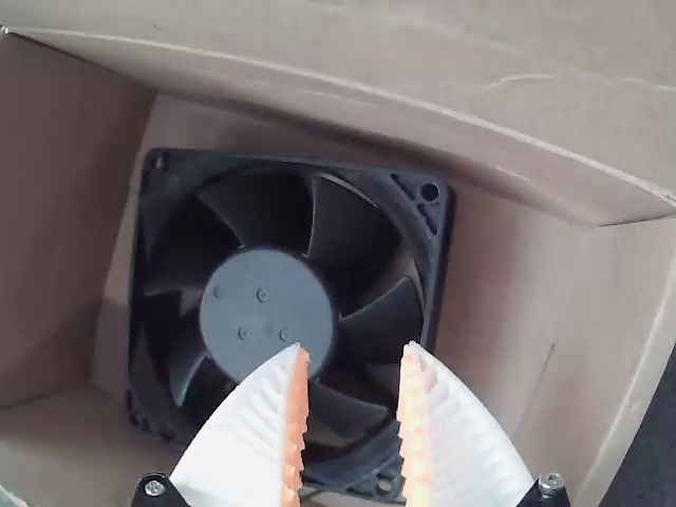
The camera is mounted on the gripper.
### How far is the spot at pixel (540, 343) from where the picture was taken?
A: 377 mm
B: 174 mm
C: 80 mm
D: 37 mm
B

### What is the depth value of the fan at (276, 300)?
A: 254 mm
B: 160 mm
B

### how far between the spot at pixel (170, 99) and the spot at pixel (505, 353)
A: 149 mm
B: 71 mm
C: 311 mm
A

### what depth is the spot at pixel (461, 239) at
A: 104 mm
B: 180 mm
B

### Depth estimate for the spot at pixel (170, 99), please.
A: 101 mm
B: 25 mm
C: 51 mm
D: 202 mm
D

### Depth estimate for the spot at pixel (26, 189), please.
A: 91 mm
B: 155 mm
B

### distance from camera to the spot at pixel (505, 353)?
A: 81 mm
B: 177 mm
B

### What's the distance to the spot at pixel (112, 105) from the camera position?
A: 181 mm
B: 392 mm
A

